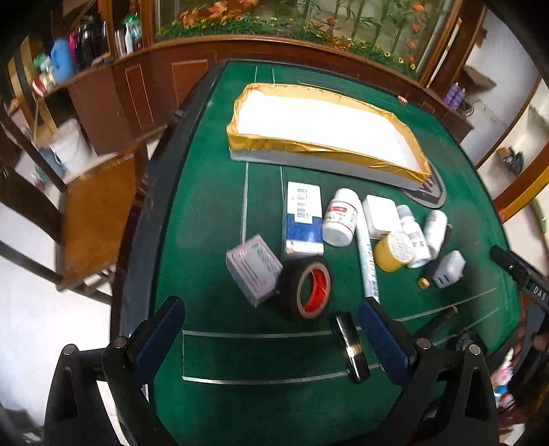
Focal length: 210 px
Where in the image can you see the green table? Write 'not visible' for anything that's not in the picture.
(213,213)
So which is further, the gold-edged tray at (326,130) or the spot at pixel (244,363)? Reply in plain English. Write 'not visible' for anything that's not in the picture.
Between the gold-edged tray at (326,130) and the spot at pixel (244,363), the one lying at greater depth is the gold-edged tray at (326,130).
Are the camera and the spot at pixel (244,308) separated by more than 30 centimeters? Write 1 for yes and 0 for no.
0
